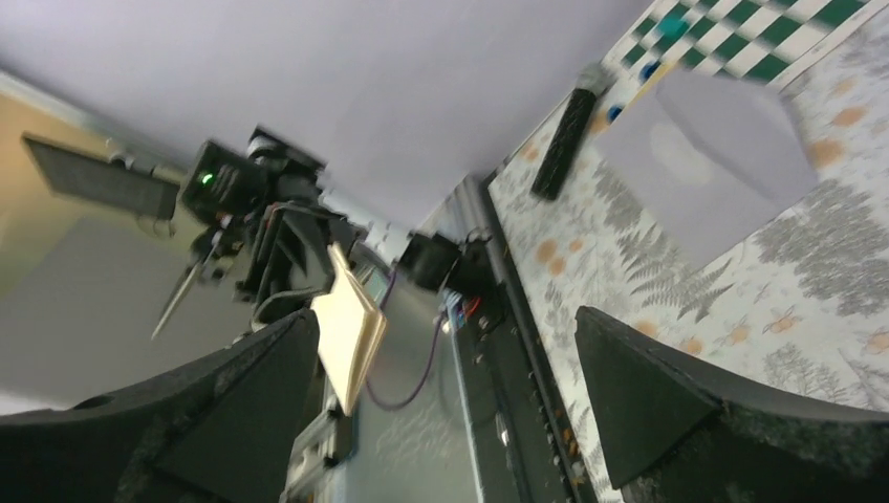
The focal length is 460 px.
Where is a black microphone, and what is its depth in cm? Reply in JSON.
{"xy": [593, 81], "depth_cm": 70.1}
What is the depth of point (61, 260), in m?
2.064
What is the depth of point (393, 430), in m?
0.777
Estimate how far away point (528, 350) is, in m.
0.606
